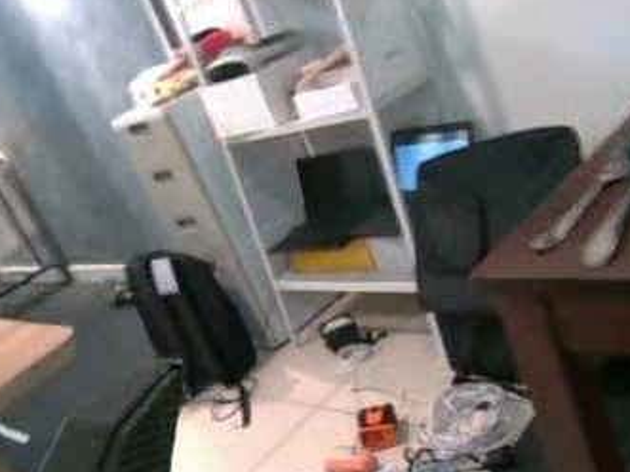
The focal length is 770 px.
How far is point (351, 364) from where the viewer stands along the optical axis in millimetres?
1759

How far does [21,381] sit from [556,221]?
478mm

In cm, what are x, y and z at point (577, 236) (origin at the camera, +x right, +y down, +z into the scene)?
(18.3, 0.1, 53.5)

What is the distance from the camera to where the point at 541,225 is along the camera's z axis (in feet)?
1.868

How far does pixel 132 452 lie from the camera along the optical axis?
85 millimetres

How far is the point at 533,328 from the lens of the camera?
0.535m

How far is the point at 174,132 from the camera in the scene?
176.5cm

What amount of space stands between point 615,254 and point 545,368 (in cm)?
10.1

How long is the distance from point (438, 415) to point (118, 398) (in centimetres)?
140.3

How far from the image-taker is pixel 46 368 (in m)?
0.704

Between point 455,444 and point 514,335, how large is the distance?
0.843 m

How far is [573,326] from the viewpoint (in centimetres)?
51.8

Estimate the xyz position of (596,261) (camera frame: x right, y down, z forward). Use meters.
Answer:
(0.180, 0.017, 0.488)

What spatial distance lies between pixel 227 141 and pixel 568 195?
1.252m

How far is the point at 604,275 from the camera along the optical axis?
0.477 m

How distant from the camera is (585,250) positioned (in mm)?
511

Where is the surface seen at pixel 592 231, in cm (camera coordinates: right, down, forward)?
(19.4, -0.3, 53.5)
